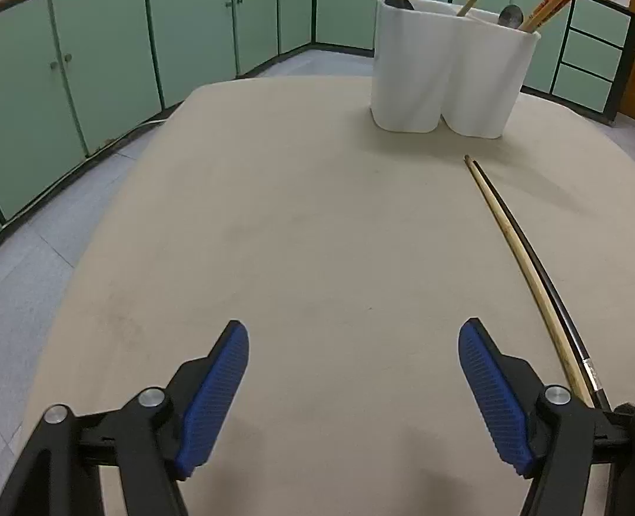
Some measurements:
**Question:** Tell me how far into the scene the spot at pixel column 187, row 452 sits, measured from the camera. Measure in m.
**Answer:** 0.068

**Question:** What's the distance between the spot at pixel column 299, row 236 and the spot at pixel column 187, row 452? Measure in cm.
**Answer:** 17.2

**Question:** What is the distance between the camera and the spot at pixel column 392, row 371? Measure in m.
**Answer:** 0.166

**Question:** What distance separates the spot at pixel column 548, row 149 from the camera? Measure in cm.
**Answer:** 31.7

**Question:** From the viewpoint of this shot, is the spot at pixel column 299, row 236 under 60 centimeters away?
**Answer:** Yes

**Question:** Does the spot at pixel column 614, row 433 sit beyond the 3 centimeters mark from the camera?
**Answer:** Yes

